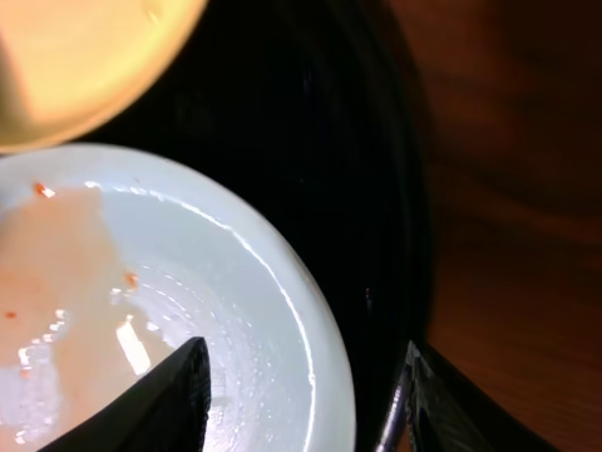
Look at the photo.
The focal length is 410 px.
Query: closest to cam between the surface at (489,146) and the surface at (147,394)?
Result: Closer: the surface at (147,394)
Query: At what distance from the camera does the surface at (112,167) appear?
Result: 5.9 inches or so.
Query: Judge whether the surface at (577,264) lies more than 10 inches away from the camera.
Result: No
